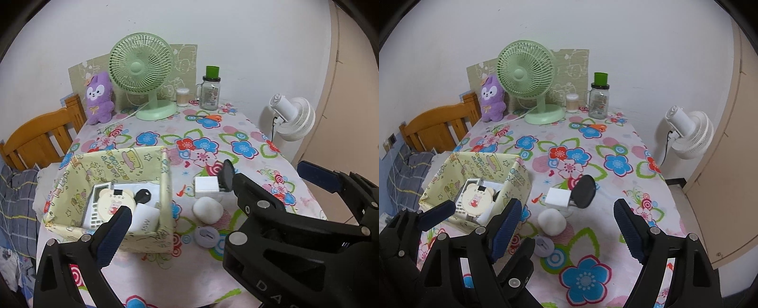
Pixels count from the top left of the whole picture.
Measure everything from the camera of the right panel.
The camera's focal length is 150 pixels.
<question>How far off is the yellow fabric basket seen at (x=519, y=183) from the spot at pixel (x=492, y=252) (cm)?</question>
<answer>20.2 cm.</answer>
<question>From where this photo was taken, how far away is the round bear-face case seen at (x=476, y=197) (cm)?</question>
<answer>26.5 cm.</answer>
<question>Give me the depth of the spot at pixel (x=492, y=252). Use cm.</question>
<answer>6.0 cm.</answer>
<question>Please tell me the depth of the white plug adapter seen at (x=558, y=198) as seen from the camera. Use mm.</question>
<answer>282 mm.</answer>
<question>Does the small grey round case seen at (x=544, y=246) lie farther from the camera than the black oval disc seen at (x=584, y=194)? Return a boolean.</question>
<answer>False</answer>
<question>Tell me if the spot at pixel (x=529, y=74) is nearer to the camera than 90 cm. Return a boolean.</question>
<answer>True</answer>
